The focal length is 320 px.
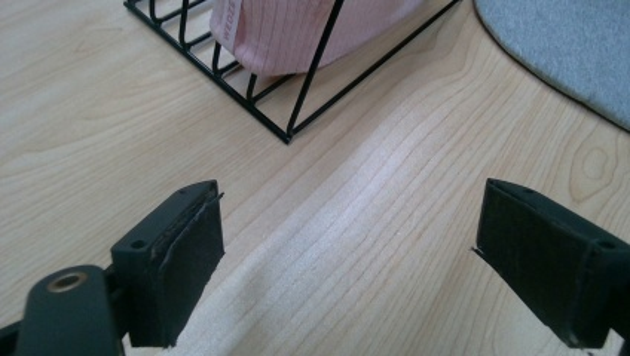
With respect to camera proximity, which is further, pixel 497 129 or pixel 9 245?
pixel 497 129

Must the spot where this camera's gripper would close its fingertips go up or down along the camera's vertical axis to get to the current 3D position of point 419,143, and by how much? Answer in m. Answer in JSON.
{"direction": "up", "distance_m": 0.027}

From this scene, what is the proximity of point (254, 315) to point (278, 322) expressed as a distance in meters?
0.01

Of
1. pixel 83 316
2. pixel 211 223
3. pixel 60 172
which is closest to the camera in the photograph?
pixel 83 316

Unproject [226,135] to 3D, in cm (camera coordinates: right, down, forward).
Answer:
(-4.9, -2.3, 17.8)

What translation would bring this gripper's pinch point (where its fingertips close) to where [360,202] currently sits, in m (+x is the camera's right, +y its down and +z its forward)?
(0.013, 0.005, 0.051)

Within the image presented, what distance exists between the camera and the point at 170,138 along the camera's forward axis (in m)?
0.17

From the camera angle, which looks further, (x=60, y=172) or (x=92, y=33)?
(x=92, y=33)

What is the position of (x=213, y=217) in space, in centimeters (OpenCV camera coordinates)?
(-2.9, 1.1, 9.1)

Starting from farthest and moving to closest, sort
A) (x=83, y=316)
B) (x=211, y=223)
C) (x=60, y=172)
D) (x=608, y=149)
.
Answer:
1. (x=608, y=149)
2. (x=60, y=172)
3. (x=211, y=223)
4. (x=83, y=316)

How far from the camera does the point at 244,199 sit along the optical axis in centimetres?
16.1

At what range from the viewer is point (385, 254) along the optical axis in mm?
152

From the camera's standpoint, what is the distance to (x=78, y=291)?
58 mm

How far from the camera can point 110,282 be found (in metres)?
0.06

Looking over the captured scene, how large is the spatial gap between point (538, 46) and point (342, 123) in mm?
153

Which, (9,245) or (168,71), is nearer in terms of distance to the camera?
(9,245)

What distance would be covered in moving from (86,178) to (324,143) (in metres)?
0.12

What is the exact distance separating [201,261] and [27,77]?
0.19 m

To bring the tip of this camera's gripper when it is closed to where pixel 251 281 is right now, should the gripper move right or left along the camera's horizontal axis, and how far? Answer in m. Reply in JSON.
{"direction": "left", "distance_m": 0.038}

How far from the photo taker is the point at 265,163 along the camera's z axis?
0.561ft

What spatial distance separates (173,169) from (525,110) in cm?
21.0

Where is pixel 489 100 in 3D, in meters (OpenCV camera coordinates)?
(0.109, -0.049, 0.202)

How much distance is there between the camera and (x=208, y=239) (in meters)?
0.09

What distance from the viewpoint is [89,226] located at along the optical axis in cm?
15.0

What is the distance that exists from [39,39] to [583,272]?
28.9cm

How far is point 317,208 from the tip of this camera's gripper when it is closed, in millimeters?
49

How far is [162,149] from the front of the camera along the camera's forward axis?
6.75 inches
